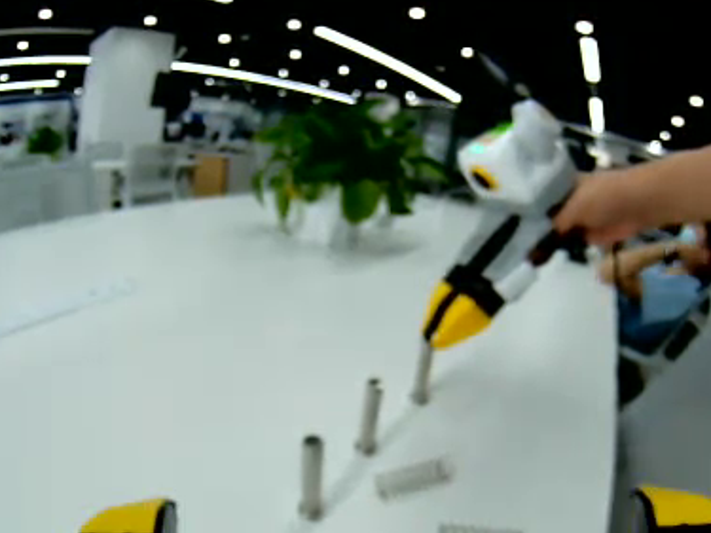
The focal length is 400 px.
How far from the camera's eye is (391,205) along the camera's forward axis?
2.704 feet

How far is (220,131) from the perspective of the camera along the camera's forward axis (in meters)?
5.526

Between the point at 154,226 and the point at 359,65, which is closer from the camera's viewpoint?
the point at 154,226

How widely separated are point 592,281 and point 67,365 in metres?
1.020

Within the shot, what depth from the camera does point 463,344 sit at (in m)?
0.452

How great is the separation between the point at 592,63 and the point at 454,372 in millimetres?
5142

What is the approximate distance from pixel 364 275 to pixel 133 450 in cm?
46.9

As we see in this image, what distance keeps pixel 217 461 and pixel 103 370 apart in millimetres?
163

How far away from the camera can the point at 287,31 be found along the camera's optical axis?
493.5cm

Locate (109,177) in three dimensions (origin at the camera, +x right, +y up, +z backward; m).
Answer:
(-1.758, 0.677, -2.439)

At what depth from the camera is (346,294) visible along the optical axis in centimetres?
56.0

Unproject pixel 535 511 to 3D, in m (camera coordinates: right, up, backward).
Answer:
(0.118, -0.161, -0.212)

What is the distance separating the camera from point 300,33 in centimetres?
493.5

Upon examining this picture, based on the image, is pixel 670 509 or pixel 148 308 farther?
pixel 148 308

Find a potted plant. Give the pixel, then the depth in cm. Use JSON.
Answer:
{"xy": [347, 164], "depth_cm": 71.1}

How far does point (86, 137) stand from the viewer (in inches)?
172.45

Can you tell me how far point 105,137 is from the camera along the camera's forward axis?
4.395 m

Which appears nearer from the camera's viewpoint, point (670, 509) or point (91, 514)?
point (670, 509)

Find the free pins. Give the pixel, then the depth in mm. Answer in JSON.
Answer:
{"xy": [311, 477], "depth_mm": 194}
